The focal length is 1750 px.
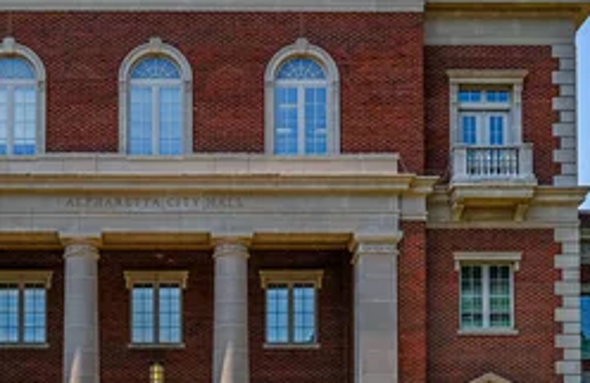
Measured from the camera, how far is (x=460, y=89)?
44303mm

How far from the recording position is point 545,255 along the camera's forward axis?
144 ft

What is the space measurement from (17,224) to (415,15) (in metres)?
10.9

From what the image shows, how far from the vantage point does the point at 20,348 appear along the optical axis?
143 ft

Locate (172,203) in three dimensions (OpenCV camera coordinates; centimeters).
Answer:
(-290, 28, 4150)

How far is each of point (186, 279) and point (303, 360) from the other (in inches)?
141

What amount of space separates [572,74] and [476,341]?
711 centimetres

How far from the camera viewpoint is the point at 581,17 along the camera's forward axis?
4476cm

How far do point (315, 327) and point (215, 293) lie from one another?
12.3 ft

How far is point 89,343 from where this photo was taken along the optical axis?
1608 inches

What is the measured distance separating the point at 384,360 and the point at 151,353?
6.23 meters

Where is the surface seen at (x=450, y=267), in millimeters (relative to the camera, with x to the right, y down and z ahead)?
(3828, 1878, 43434)

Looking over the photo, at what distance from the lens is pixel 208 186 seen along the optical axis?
4141 centimetres

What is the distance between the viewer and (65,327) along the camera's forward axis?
135ft

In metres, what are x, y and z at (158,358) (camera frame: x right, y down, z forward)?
(-3.45, 4.20, 44.05)

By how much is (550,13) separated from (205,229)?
34.4ft

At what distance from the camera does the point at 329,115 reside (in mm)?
42859

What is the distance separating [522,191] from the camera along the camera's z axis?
42776 millimetres
